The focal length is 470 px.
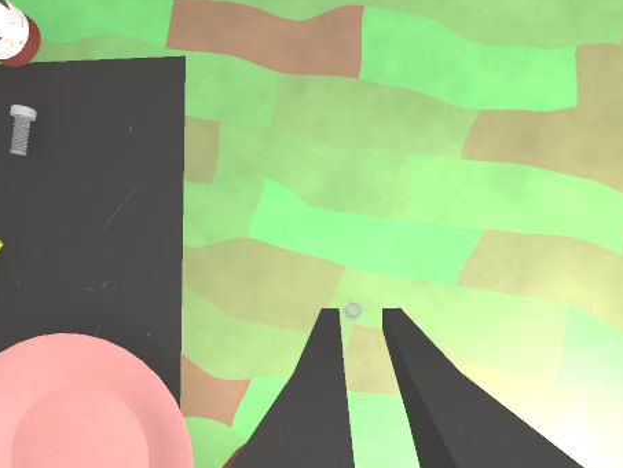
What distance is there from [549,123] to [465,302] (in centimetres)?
15.6

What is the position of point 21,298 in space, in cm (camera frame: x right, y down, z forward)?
(-25.2, 5.6, 41.6)

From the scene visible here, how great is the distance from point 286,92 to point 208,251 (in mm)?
147

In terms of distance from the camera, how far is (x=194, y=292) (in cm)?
39.8

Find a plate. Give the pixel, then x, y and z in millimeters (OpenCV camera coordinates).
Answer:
[63,438], at (-208, 172, 396)

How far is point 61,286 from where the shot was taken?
41.2 cm

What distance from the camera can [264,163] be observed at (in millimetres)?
401

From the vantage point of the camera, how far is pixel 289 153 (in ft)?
1.308

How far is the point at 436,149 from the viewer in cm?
38.4

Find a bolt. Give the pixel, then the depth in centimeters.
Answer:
(21,127), 41.5 centimeters

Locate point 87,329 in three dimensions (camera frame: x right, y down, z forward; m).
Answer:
(-0.191, 0.082, 0.406)

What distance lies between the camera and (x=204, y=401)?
0.389 metres

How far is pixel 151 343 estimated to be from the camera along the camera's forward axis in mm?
398

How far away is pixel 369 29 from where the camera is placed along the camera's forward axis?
1.312 ft

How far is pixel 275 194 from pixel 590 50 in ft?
0.900

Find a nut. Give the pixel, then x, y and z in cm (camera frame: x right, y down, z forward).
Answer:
(348, 315), at (2.9, 6.5, 37.4)
